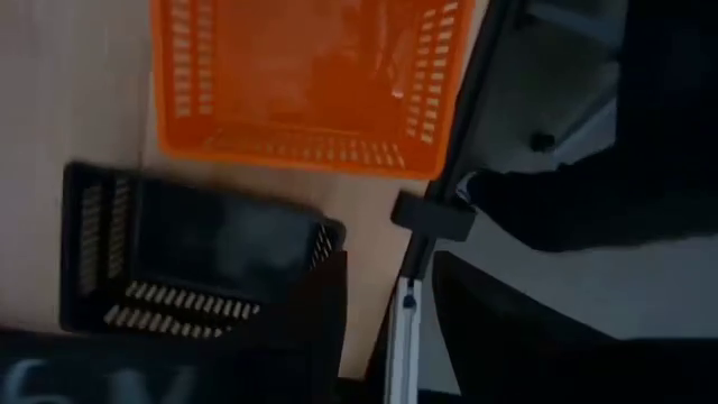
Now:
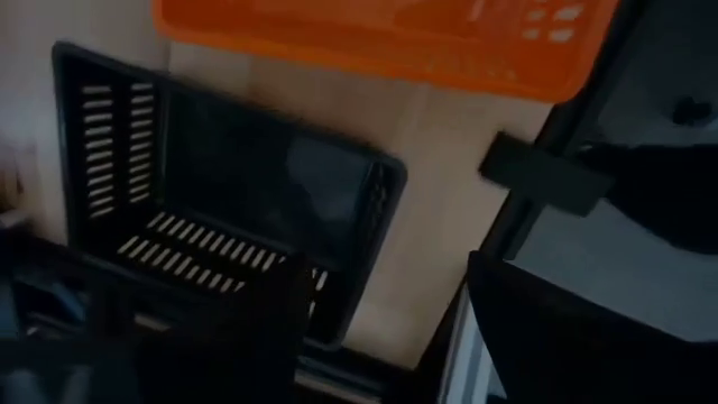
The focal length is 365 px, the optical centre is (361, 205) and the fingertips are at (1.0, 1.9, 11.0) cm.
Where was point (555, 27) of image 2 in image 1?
[423, 133]
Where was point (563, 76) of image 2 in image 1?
[432, 165]
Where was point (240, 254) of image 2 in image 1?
[212, 306]
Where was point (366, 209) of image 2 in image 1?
[314, 255]
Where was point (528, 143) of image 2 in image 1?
[420, 197]
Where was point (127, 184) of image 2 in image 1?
[108, 261]
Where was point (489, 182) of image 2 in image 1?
[398, 227]
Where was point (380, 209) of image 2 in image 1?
[327, 255]
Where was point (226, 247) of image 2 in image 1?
[198, 302]
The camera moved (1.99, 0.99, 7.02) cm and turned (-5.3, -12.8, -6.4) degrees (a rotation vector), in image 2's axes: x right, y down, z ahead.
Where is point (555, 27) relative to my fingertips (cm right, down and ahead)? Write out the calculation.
Match in image 1: (423, 133)
Lens distortion: small
Corrected for the turn = (423, 133) rotated by (5.3, 12.8, 6.4) degrees = (525, 104)
Shift in y = 104 - 27 = 77 px
Pixels from centre = 104 - 205 = -101 px
Depth = (focal length * move down - pixels from centre * move ahead) / shift = (365 * 0.99 - (-101) * 7.02) / 77 = (361.35 - (-709.02)) / 77 = 1070.37 / 77 = 13.9 cm
Right of the camera ≈ 7.5 cm
Down from the camera ≈ -6.9 cm
From the fingertips = (right, down, depth) - fingertips = (7.5, -6.9, 13.9) - (1.0, 1.9, 11.0) = (6.5, -8.8, 2.9) cm
If I closed now, would that point be between the fingertips? no
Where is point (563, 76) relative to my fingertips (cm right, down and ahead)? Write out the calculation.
Match in image 1: (432, 165)
Lens distortion: small
Corrected for the turn = (432, 165) rotated by (5.3, 12.8, 6.4) degrees = (530, 140)
Shift in y = 140 - 76 = 64 px
Pixels from centre = 140 - 205 = -65 px
Depth = (focal length * move down - pixels from centre * move ahead) / shift = (365 * 0.99 - (-65) * 7.02) / 64 = (361.35 - (-456.3)) / 64 = 817.65 / 64 = 12.8 cm
Right of the camera = (x - centre x) * depth / focal length = (563 - 361) * 12.8 / 365 = 7.1 cm
Down from the camera = (y - centre y) * depth / focal length = (76 - 205) * 12.8 / 365 = -4.5 cm
From the fingertips = (right, down, depth) - fingertips = (7.1, -4.5, 12.8) - (1.0, 1.9, 11.0) = (6.1, -6.4, 1.8) cm
If I closed now, would that point be between the fingertips? no
